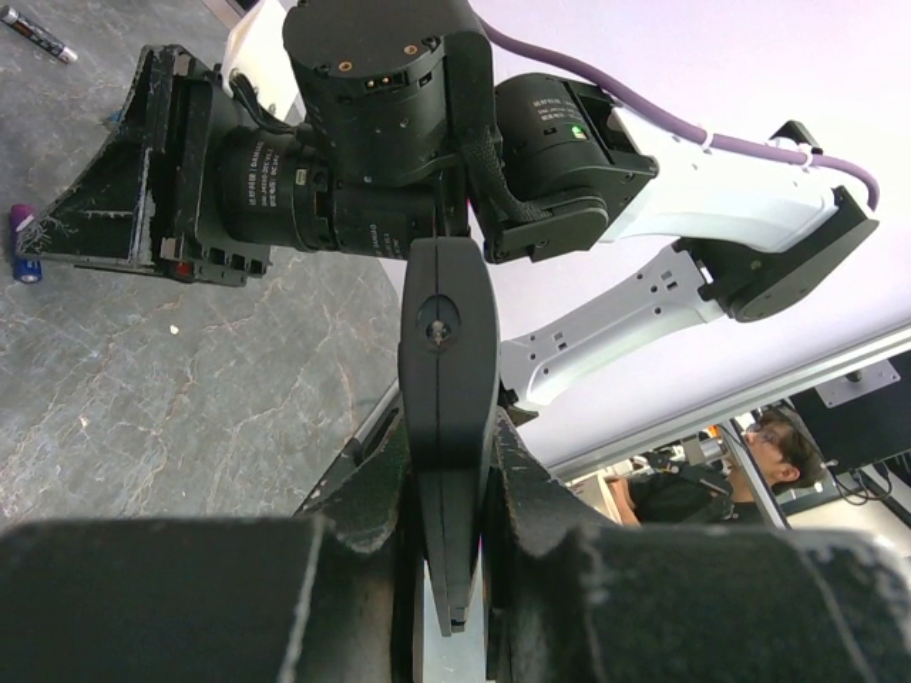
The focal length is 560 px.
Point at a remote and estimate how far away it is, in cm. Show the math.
Pixel: (449, 357)
Endpoints: (407, 428), (491, 430)
Span in the image = sqrt((491 - 407)**2 + (430 - 428)**2) = 84 px
True span ~ 1.2 cm
Distance from the camera = focal length * true span / span in the image = 560 * 1.2 / 84 = 8.0 cm
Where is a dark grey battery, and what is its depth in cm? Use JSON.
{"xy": [39, 34], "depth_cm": 35.2}
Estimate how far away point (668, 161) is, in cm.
27.9
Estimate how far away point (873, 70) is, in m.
0.694
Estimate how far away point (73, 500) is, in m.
0.253
